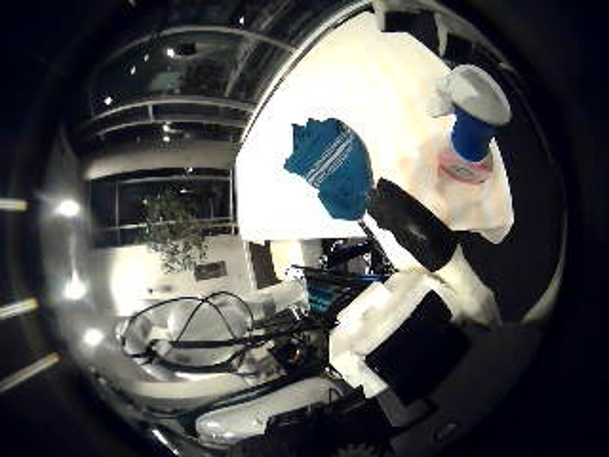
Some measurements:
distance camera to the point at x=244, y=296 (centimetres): 42.2
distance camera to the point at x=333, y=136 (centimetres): 38.8
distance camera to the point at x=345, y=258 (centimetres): 54.4
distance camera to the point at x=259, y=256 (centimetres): 308.8
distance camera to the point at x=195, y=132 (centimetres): 297.4
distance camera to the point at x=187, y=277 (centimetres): 237.3
